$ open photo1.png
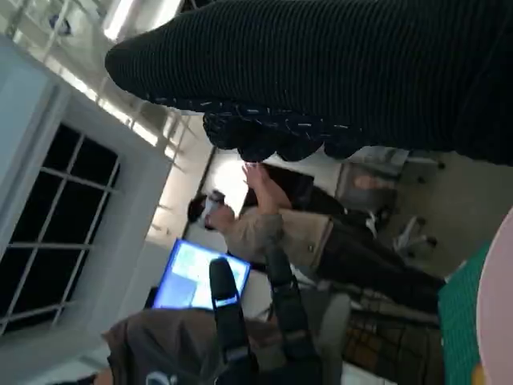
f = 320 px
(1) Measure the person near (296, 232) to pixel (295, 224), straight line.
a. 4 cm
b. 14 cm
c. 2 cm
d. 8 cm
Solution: a. 4 cm
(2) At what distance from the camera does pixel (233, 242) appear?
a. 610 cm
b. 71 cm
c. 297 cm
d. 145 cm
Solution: d. 145 cm
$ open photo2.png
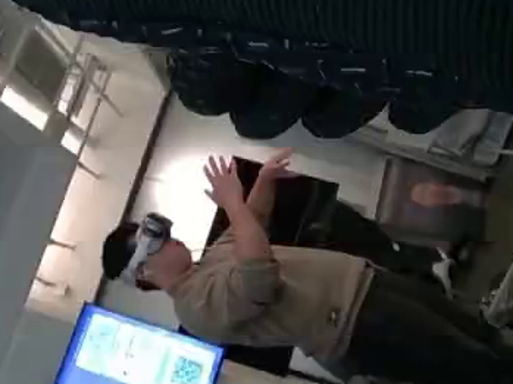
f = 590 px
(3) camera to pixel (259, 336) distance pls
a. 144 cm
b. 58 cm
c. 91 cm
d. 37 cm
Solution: a. 144 cm
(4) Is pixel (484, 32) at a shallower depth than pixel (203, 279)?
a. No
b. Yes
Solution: b. Yes
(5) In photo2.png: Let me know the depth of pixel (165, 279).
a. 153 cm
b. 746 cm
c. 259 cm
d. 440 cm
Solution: a. 153 cm
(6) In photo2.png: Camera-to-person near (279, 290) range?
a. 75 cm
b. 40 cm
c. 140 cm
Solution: c. 140 cm
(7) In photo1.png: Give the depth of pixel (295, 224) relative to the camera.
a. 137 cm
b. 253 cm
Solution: a. 137 cm
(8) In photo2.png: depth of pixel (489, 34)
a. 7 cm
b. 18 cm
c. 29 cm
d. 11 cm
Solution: a. 7 cm
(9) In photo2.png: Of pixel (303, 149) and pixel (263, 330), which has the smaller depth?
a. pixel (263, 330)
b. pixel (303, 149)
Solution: a. pixel (263, 330)
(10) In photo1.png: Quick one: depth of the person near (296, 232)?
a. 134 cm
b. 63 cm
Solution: a. 134 cm
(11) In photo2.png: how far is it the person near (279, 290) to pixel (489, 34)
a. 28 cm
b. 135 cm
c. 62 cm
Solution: b. 135 cm
